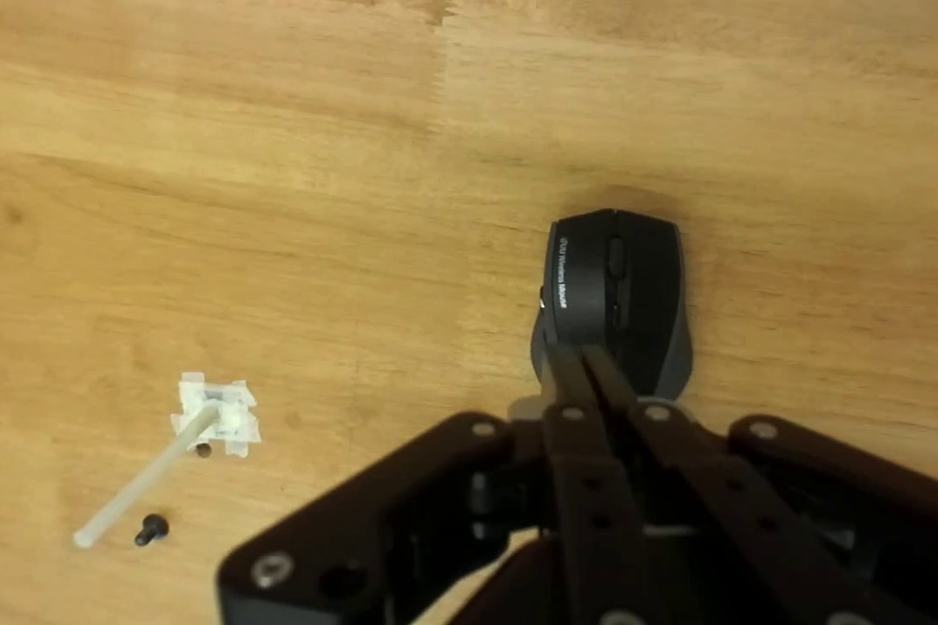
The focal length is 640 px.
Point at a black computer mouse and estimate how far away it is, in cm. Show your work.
Pixel: (614, 274)
Opposite edges: (542, 287), (684, 311)
Size in pixels = √((684 - 542)² + (311 - 287)²) = 144 px
Actual size ≈ 5.9 cm
Distance from the camera = focal length × actual size / size in pixels = 640 × 5.9 / 144 = 26.2 cm
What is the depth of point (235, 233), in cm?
31.2
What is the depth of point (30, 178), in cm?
31.9
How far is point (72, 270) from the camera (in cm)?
32.9
